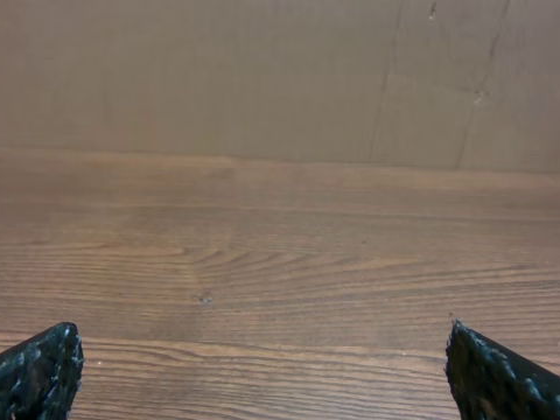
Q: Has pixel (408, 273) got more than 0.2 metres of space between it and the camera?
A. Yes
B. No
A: A
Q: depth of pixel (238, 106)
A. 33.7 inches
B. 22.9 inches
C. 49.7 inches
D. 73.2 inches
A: B
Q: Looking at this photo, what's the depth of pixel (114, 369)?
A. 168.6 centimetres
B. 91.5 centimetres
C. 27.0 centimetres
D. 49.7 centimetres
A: C
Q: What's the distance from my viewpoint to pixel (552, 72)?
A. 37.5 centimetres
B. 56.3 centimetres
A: B
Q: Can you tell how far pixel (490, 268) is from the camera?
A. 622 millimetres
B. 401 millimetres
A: B
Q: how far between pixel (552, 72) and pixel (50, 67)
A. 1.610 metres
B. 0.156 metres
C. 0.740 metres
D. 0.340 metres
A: C
